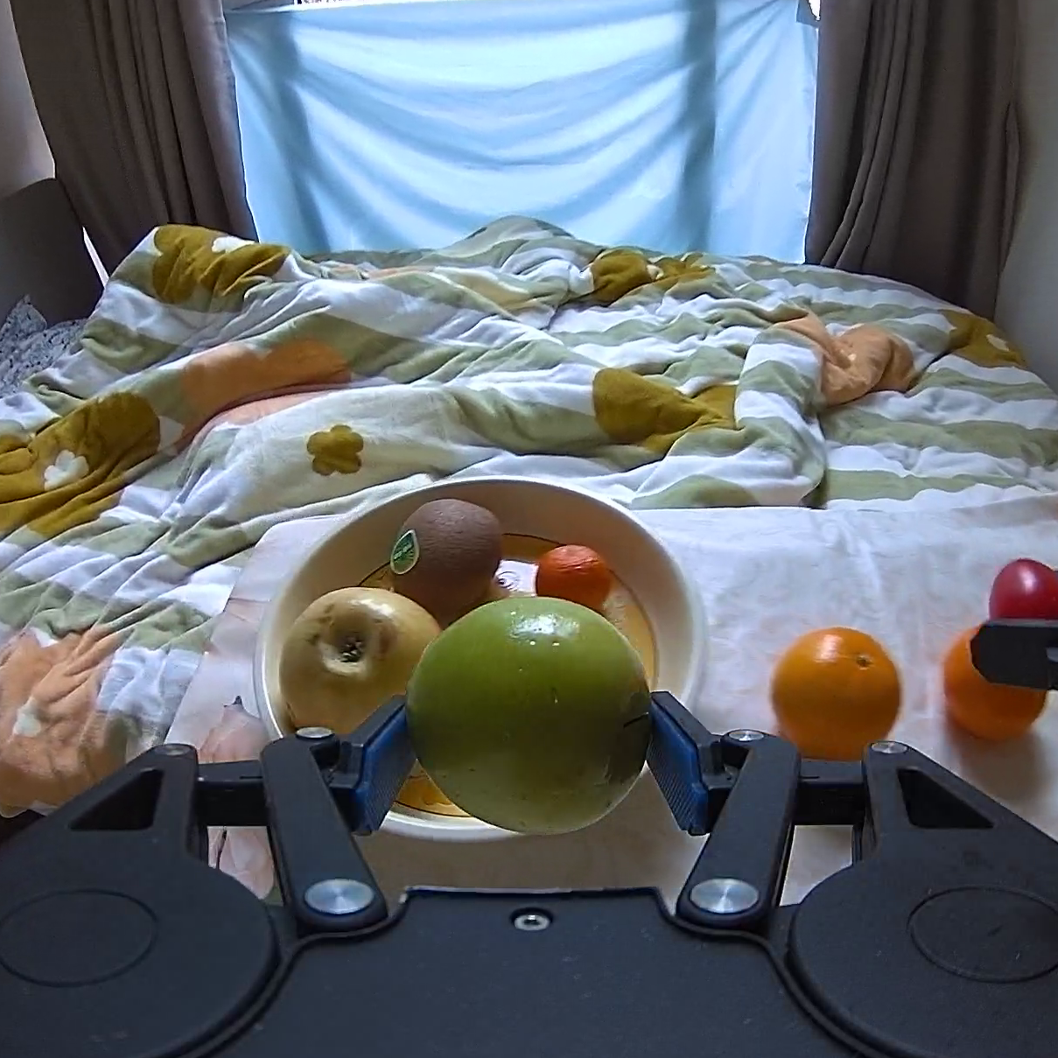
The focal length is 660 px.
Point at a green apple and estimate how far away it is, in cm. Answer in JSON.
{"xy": [529, 711], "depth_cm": 11.7}
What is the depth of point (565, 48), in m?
1.059
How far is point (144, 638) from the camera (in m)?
0.555
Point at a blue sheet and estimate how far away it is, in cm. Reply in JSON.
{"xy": [523, 115], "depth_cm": 117.6}
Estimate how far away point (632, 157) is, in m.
1.228
